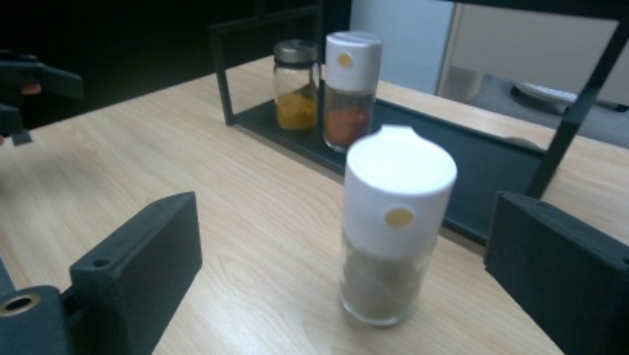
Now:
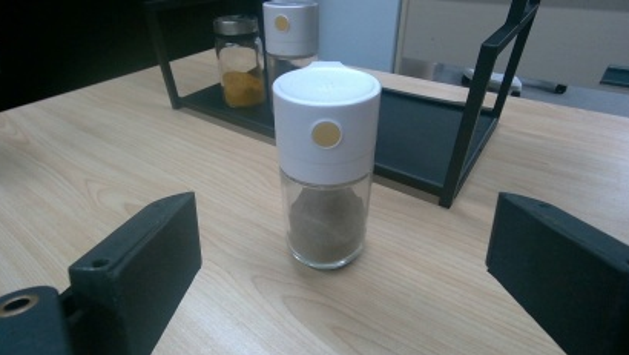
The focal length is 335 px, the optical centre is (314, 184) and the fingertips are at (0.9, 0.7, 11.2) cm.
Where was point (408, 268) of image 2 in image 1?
[459, 332]
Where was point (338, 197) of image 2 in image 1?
[399, 268]
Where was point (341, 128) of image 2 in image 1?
[414, 214]
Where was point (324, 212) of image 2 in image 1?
[383, 277]
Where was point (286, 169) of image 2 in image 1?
[352, 240]
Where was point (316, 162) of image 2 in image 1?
[384, 238]
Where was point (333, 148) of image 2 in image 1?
[403, 229]
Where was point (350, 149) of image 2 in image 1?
[418, 231]
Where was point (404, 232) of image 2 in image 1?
[455, 290]
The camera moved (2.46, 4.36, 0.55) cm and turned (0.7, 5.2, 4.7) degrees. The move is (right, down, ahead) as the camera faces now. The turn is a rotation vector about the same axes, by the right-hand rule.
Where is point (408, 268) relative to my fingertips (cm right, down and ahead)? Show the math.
Same point in image 1: (459, 332)
Lens distortion: small
Without the rotation = (459, 332) rotated by (-0.7, -5.2, -4.7) degrees = (436, 321)
Shift in y = 321 - 268 = 53 px
Pixels from centre = 321 - 184 = 137 px
Depth = (focal length × move down - pixels from centre × move ahead) / shift = (335 × 4.36 - 137 × 0.55) / 53 = (1460.6 - 75.35) / 53 = 1385.25 / 53 = 26.1 cm
Right of the camera = (x - centre x) × depth / focal length = (408 - 314) × 26.1 / 335 = 7.3 cm
Down from the camera = (y - centre y) × depth / focal length = (268 - 184) × 26.1 / 335 = 6.5 cm
From the fingertips = (right, down, depth) - fingertips = (7.3, 6.5, 26.1) - (0.9, 0.7, 11.2) = (6.4, 5.8, 14.9) cm
Would the fingertips close on that exact spot? no
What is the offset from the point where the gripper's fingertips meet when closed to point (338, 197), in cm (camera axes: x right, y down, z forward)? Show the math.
Same point in image 1: (399, 268)
Lens distortion: small
Without the rotation = (399, 268) rotated by (-0.7, -5.2, -4.7) degrees = (374, 265)
Shift in y = 265 - 197 = 68 px
Pixels from centre = 265 - 184 = 81 px
Depth = (focal length × move down - pixels from centre × move ahead) / shift = (335 × 4.36 - 81 × 0.55) / 68 = (1460.6 - 44.55) / 68 = 1416.05 / 68 = 20.8 cm
Right of the camera = (x - centre x) × depth / focal length = (338 - 314) × 20.8 / 335 = 1.5 cm
Down from the camera = (y - centre y) × depth / focal length = (197 - 184) × 20.8 / 335 = 0.8 cm
From the fingertips = (right, down, depth) - fingertips = (1.5, 0.8, 20.8) - (0.9, 0.7, 11.2) = (0.6, 0.1, 9.6) cm
Would the fingertips close on that exact spot? no
